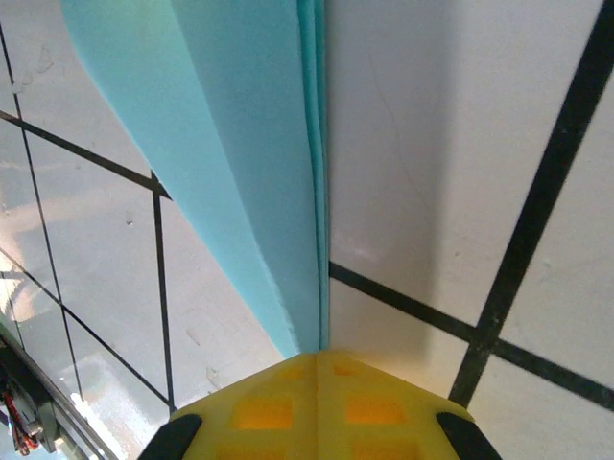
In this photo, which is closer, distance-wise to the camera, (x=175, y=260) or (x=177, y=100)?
(x=177, y=100)

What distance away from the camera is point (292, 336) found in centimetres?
9.8

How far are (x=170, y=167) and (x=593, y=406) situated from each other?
10.8cm

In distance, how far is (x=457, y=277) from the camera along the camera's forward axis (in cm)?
6.9

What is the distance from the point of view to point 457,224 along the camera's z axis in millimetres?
66

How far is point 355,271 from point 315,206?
17 millimetres

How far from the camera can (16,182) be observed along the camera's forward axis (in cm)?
19.5

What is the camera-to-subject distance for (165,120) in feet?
0.335

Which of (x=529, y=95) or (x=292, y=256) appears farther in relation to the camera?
(x=292, y=256)

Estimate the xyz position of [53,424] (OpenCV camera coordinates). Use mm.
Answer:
(-210, 158, 311)

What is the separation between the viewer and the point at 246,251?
0.098 meters

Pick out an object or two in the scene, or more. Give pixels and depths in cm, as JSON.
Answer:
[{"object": "paper", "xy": [249, 144], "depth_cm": 8.6}]

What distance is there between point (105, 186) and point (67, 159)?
1.08 inches

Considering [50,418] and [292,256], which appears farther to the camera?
[50,418]

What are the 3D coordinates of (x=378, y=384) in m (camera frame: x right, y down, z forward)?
(0.014, 0.029, 0.073)

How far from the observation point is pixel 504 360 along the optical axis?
6.8 cm

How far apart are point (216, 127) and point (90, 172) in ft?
0.259

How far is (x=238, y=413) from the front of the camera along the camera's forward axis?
0.219 ft
